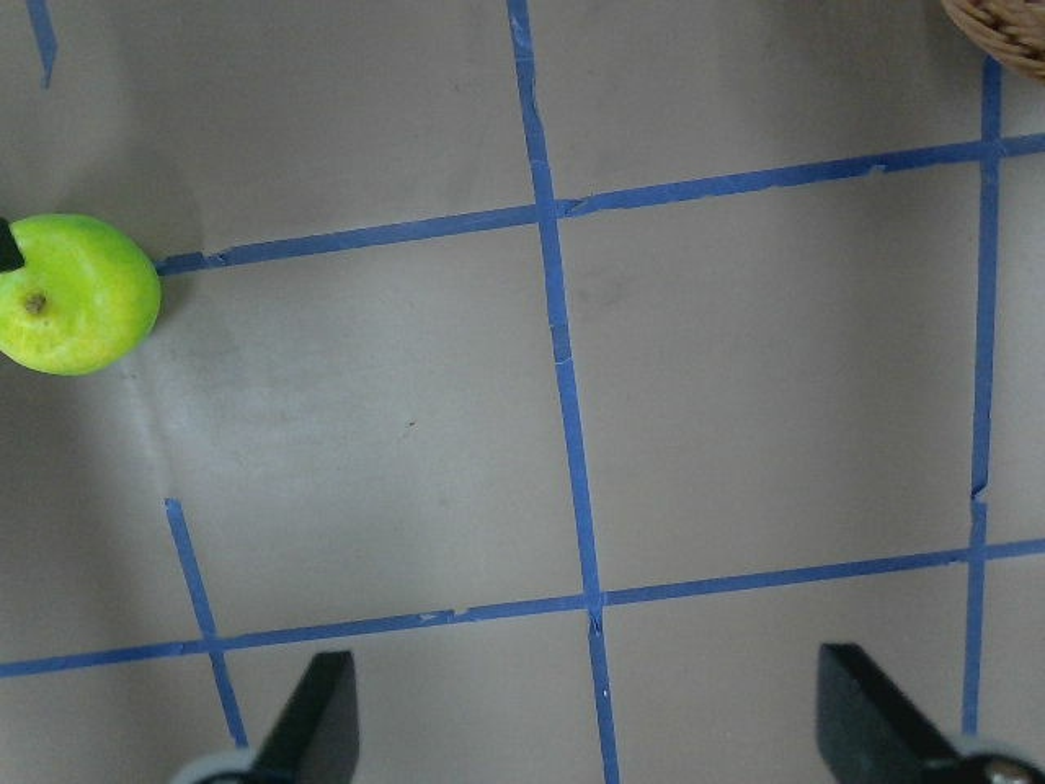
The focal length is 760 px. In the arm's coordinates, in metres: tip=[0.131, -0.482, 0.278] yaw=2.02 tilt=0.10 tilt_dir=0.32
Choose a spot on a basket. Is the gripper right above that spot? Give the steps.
Basket: at (1006, 28)
Going straight down, the gripper lands at: (553, 389)
Error right in the image: about 0.191 m
Error up in the image: about 0.169 m
Image right, in the arm's axes = (cos(yaw), sin(yaw)) = (cos(2.02), sin(2.02)) = (-0.434, 0.901)
Image up, in the arm's axes = (-sin(yaw), cos(yaw)) = (-0.901, -0.434)
Move = error right * image right + error up * image up = 0.191 * (-0.434, 0.901) + 0.169 * (-0.901, -0.434) = (-0.235, 0.099) m
Goal = tip + move = (0.131, -0.482) + (-0.235, 0.099) = (-0.104, -0.383) m
Length of the move = sqrt((-0.235)^2 + 0.099^2) = 0.255 m
Lined up (within 0.02 m)? 0.255 >= 0.02, so no
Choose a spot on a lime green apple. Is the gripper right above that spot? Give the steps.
Lime green apple: at (82, 302)
Going straight down, the gripper lands at: (553, 389)
Error right in the image: about -0.225 m
Error up in the image: about 0.061 m
Image right, in the arm's axes = (cos(yaw), sin(yaw)) = (cos(2.02), sin(2.02)) = (-0.434, 0.901)
Image up, in the arm's axes = (-sin(yaw), cos(yaw)) = (-0.901, -0.434)
Move = error right * image right + error up * image up = -0.225 * (-0.434, 0.901) + 0.061 * (-0.901, -0.434) = (0.043, -0.229) m
Goal = tip + move = (0.131, -0.482) + (0.043, -0.229) = (0.174, -0.711) m
Length of the move = sqrt(0.043^2 + (-0.229)^2) = 0.233 m
Lined up (within 0.02 m)? 0.233 >= 0.02, so no
